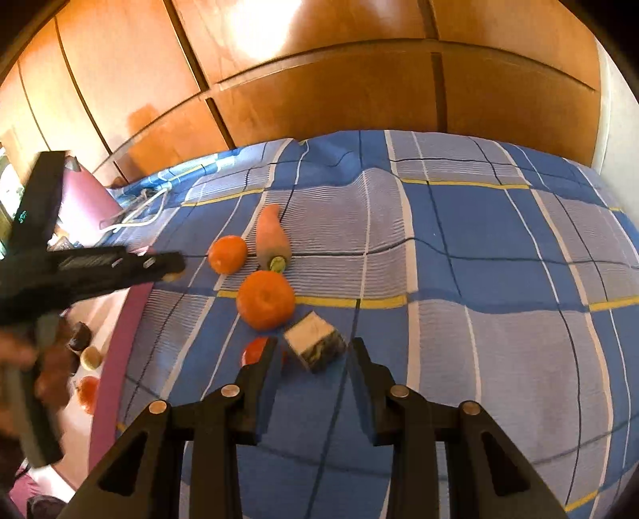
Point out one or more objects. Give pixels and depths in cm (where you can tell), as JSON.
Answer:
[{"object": "pink tray", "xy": [120, 339], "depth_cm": 17.7}, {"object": "red fruit", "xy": [256, 351]}, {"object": "oranges", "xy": [228, 254], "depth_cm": 20.9}, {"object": "carrot", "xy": [272, 236], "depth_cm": 20.2}]

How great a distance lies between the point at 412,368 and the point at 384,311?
0.04m

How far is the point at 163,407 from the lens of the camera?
0.206 ft

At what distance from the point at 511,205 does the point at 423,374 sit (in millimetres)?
201

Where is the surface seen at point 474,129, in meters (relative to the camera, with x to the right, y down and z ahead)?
(0.265, -0.247, 0.286)

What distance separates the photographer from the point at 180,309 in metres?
0.21

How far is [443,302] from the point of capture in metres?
0.14

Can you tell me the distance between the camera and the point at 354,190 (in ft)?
0.81

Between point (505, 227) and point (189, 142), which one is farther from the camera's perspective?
point (189, 142)

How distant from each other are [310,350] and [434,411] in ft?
0.24

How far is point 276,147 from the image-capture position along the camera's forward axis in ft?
1.12

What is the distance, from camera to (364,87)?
0.29 metres

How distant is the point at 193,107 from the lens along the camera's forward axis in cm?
34.6

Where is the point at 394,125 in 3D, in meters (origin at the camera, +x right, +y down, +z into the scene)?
(0.131, -0.248, 0.329)

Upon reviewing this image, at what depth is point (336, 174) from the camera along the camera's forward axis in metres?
0.28

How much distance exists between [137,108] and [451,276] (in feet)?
2.08

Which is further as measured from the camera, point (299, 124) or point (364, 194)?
point (299, 124)
